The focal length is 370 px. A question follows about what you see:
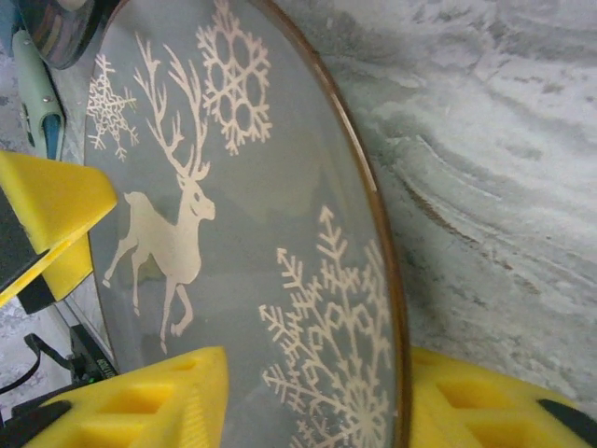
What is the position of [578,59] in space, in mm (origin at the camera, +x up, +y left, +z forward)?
(30, -50, 65)

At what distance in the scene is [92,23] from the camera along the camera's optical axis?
0.532ft

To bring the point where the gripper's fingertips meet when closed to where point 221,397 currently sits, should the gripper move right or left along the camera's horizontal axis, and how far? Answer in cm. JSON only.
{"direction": "left", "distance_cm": 2.2}

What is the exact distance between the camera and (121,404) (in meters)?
0.07

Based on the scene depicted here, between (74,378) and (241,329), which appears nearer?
(241,329)

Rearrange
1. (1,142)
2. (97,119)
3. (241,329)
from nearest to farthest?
(241,329) → (97,119) → (1,142)

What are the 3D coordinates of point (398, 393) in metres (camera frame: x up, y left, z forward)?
(-0.036, -0.021, 0.078)

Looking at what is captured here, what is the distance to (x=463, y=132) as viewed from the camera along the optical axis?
81 millimetres

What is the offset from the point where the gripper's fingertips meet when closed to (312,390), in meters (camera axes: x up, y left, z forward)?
(-0.015, -0.003, 0.016)

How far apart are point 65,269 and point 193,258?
4.58 inches

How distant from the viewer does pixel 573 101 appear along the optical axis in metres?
0.07

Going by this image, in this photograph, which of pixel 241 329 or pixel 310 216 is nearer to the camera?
pixel 310 216

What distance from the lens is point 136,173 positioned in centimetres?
17.5

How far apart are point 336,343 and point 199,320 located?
0.266 feet

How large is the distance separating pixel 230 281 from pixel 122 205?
3.73 inches

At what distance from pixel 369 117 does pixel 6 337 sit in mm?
634

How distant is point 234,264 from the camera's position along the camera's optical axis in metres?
0.13

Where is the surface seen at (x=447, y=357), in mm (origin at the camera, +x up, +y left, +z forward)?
(-30, -33, 80)

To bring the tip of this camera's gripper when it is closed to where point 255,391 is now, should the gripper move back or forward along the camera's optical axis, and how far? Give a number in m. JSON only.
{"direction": "forward", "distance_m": 0.040}

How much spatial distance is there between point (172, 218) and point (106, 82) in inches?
2.73

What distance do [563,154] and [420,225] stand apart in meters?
0.03

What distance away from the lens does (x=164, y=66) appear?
13.6cm

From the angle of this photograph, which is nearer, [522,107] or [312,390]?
[522,107]

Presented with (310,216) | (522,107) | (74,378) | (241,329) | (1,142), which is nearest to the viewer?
(522,107)

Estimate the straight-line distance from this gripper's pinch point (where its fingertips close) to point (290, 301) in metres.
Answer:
0.02

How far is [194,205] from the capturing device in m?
0.15

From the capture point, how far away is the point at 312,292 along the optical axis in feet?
0.34
